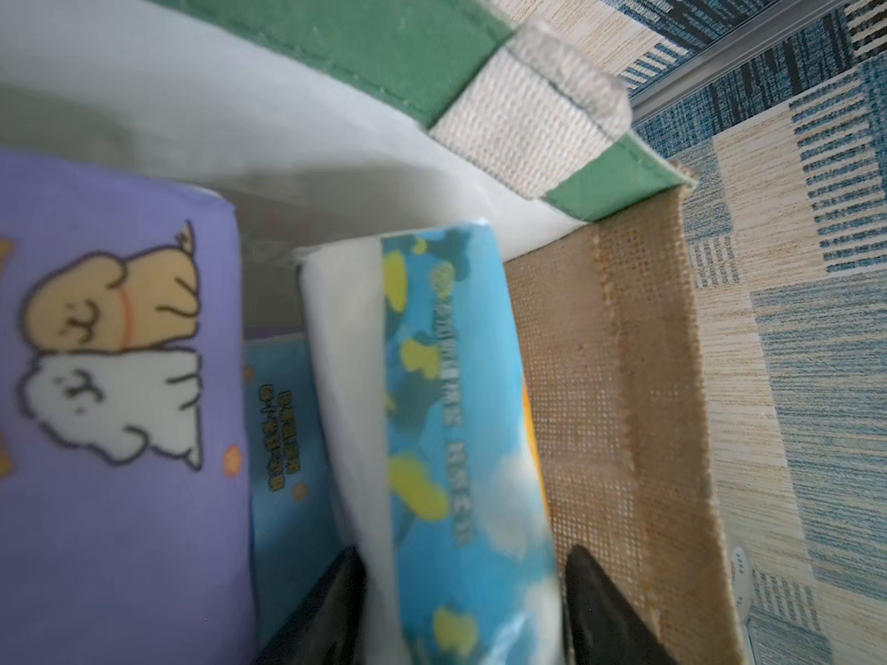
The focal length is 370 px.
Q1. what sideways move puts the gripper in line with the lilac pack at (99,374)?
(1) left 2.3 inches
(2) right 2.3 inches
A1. 1

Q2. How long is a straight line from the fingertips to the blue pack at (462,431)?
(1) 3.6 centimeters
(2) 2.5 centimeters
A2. 1

